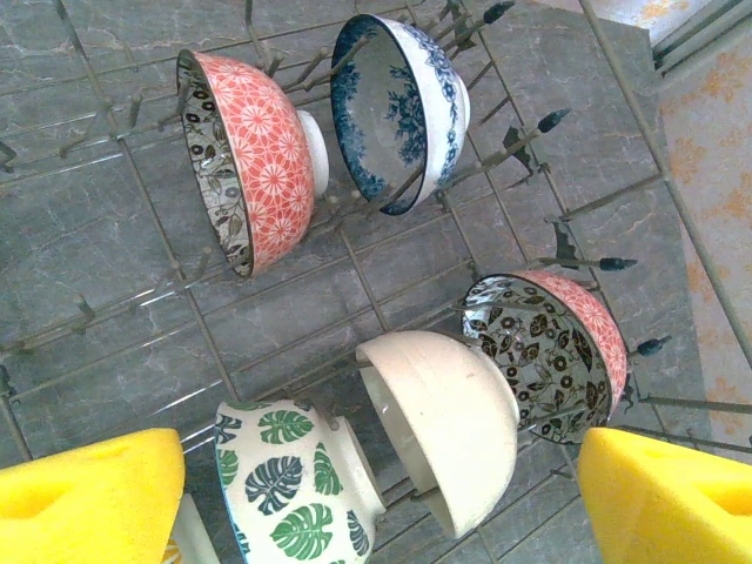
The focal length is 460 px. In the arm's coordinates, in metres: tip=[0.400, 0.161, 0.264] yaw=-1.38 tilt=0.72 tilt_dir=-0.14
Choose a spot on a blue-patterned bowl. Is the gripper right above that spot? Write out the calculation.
Blue-patterned bowl: at (401, 105)
Where the gripper would land: (300, 407)
Offset right in the picture ≈ 0.064 m
Offset up in the picture ≈ 0.201 m
Picture right, in the arm's axes = (cos(yaw), sin(yaw)) = (cos(-1.38), sin(-1.38)) = (0.190, -0.982)
Picture up, in the arm's axes = (-sin(yaw), cos(yaw)) = (0.982, 0.190)
Move = offset right × picture right + offset up × picture up = 0.064 × (0.190, -0.982) + 0.201 × (0.982, 0.190) = (0.210, -0.025) m
Goal = tip + move = (0.400, 0.161) + (0.210, -0.025) = (0.610, 0.136) m
Length of the move = √(0.210² + (-0.025)²) = 0.211 m
Lined up (within 0.02 m)? 0.211 ≥ 0.02, so no
